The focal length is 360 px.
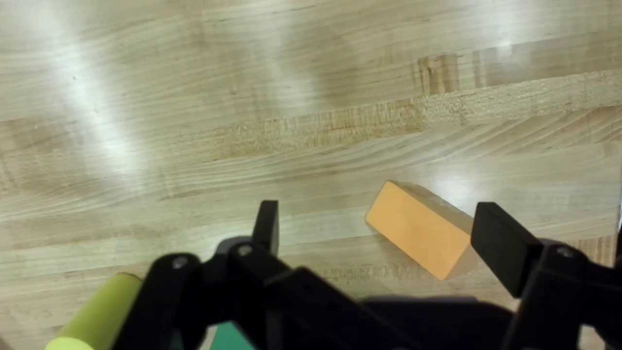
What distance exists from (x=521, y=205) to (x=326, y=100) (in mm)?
173

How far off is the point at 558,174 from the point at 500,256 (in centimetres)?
17.8

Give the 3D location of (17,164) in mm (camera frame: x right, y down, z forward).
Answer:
(-229, -9, 277)

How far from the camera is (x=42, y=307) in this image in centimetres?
31.5

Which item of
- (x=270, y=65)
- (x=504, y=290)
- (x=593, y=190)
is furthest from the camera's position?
(x=504, y=290)

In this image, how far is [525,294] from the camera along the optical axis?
0.089 metres

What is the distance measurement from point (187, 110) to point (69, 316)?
22.0cm

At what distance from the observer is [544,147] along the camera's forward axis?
0.265m

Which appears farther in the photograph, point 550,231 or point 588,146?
point 550,231

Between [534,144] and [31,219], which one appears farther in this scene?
[31,219]

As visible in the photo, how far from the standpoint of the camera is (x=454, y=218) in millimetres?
255

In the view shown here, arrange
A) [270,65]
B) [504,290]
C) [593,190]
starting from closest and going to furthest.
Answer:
1. [270,65]
2. [593,190]
3. [504,290]

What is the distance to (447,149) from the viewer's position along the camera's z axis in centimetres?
26.7

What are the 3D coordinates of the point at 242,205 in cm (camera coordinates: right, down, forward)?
(-5.5, 2.4, 28.3)

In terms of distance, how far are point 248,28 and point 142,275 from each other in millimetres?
220

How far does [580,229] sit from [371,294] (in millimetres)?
174

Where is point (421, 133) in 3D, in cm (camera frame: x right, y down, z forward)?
(8.1, -3.1, 26.4)

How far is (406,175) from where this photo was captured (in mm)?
273

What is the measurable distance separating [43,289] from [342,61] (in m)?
0.317

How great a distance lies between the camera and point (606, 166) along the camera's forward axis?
0.879 ft

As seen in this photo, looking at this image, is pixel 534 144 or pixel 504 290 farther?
pixel 504 290

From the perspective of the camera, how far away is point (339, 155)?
0.885 ft

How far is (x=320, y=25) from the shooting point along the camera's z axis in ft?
0.800
